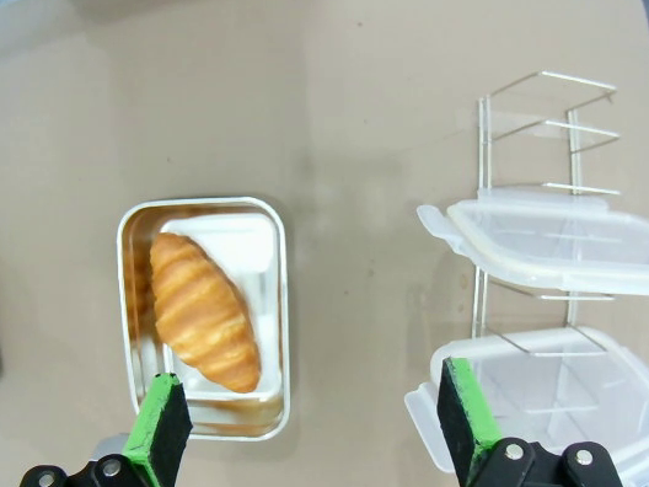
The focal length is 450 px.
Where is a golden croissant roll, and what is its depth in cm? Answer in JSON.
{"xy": [202, 316], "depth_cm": 32.9}
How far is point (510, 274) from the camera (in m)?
0.206
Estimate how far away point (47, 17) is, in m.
0.344
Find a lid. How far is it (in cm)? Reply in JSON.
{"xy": [541, 240], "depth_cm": 23.6}
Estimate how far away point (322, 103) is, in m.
0.344
